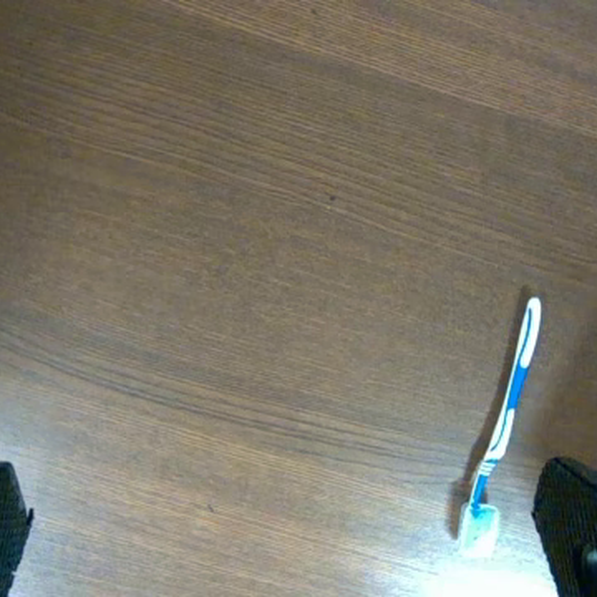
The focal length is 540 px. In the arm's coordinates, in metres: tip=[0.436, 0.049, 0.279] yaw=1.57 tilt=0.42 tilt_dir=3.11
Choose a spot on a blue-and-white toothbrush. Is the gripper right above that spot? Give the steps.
Blue-and-white toothbrush: at (478, 533)
Where the gripper would land: (279, 332)
Gap right in the image ≈ 0.146 m
Gap up in the image ≈ -0.146 m
Image right, in the arm's axes = (cos(yaw), sin(yaw)) = (cos(1.57), sin(1.57)) = (0.001, 1.000)
Image up, in the arm's axes = (-sin(yaw), cos(yaw)) = (-1.000, 0.001)
Move = gap right × image right + gap up × image up = 0.146 × (0.001, 1.000) + (-0.146) × (-1.000, 0.001) = (0.146, 0.146) m
New position = tip + move = (0.436, 0.049) + (0.146, 0.146) = (0.582, 0.195) m
Length of the move = √(0.146² + 0.146²) = 0.206 m
Lined up (within 0.02 m)? 0.206 ≥ 0.02, so no
